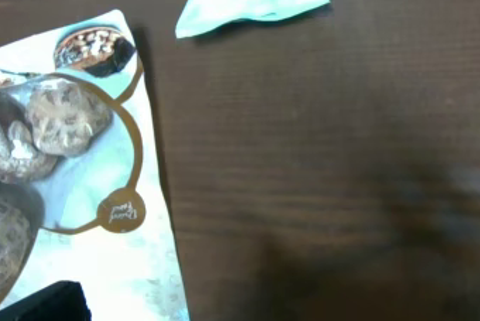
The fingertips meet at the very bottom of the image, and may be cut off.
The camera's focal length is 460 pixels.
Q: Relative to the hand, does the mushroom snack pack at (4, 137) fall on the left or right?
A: Left, I think.
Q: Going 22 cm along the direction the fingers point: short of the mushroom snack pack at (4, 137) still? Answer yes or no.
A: No.
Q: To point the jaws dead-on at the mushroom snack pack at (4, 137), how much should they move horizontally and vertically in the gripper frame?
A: Move the gripper 14.6 cm to the left and 2.2 cm down.
